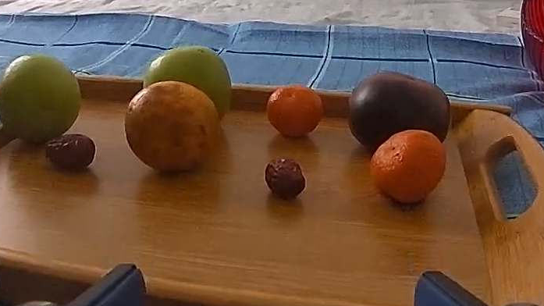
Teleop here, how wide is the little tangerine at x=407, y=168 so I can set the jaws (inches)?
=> About 1.6 inches
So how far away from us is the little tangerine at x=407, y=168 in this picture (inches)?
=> About 11.4 inches
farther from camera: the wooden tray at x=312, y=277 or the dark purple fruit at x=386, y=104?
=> The dark purple fruit
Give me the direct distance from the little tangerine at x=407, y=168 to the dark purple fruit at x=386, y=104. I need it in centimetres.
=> About 7.1 centimetres
